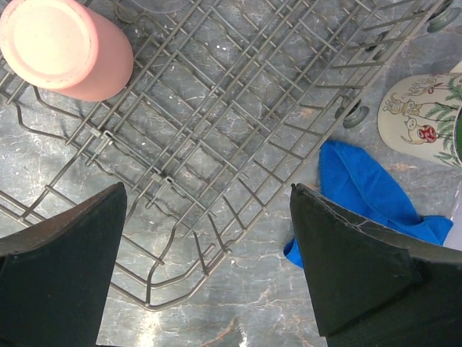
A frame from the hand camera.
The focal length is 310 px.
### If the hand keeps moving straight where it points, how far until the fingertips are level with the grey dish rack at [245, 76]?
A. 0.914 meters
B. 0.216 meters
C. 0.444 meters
B

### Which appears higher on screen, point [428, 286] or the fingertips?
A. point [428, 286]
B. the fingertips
B

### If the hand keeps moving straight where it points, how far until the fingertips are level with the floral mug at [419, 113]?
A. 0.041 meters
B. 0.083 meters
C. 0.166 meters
C

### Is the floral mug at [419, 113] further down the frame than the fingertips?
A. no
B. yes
A

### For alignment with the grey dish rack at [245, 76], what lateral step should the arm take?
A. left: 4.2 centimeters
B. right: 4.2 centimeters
B

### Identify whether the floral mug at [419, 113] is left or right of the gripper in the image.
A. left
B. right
B

